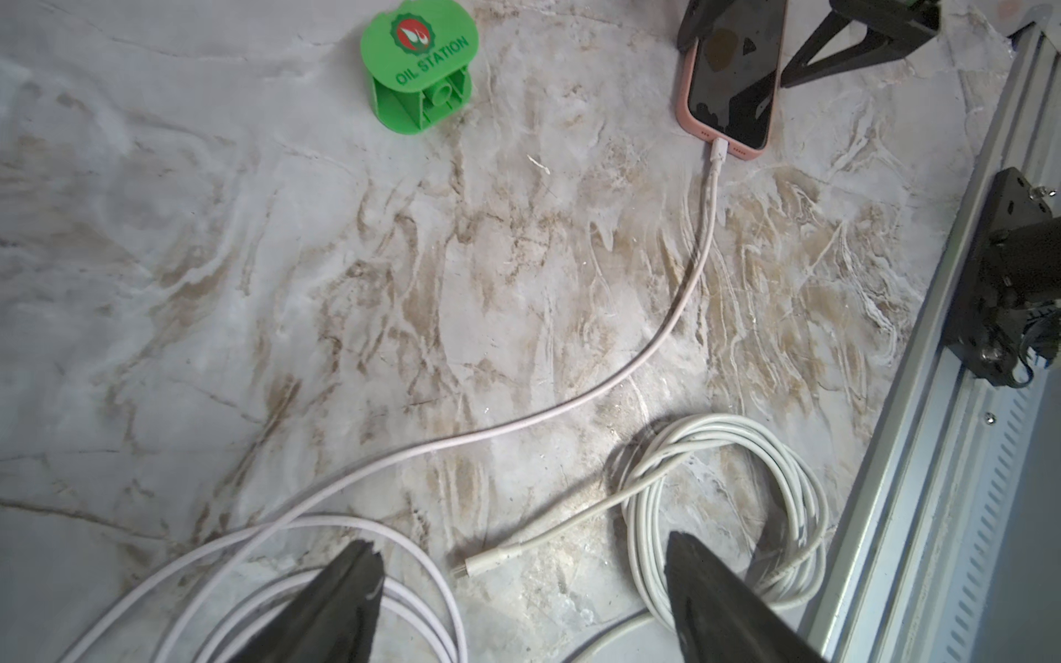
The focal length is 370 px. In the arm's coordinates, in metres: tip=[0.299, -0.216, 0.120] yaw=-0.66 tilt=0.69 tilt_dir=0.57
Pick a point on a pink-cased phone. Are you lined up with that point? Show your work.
Pink-cased phone: at (687, 120)
Going straight down, the gripper lands at: (470, 482)
Offset right in the image: about 0.146 m
Offset up in the image: about 0.223 m
Image right, in the arm's axes = (cos(yaw), sin(yaw)) = (cos(-0.66), sin(-0.66)) = (0.790, -0.613)
Image up, in the arm's axes = (-sin(yaw), cos(yaw)) = (0.613, 0.790)
Move = offset right * image right + offset up * image up = 0.146 * (0.790, -0.613) + 0.223 * (0.613, 0.790) = (0.252, 0.087) m
New position = tip + move = (0.299, -0.216) + (0.252, 0.087) = (0.551, -0.129) m
Distance to move = sqrt(0.252^2 + 0.087^2) = 0.267 m
Lined up (within 0.02 m)? 0.267 >= 0.02, so no
